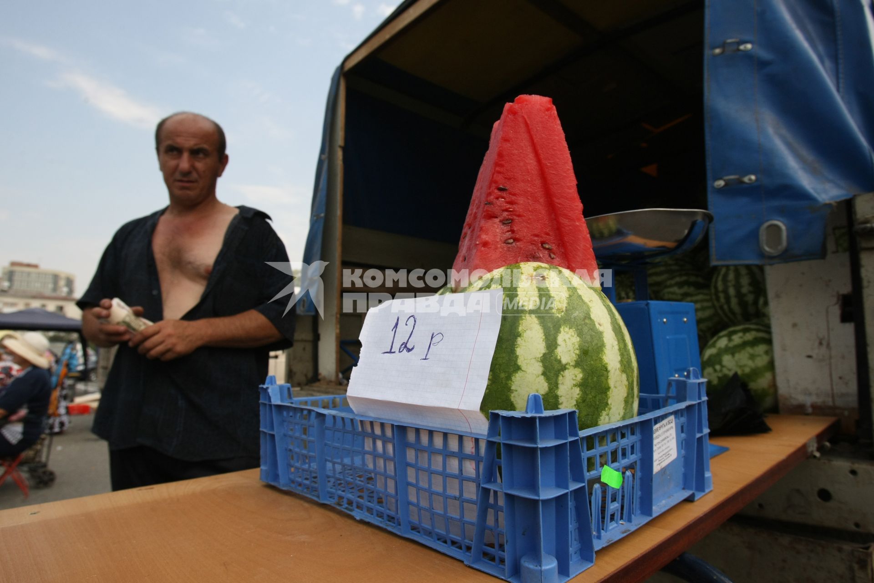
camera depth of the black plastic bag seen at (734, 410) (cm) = 126.2
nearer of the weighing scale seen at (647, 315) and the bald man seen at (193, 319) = weighing scale
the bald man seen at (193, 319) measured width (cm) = 49.5
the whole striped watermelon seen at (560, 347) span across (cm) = 26.0
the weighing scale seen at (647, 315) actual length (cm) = 37.5
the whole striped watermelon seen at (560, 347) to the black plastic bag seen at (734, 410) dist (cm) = 73.5
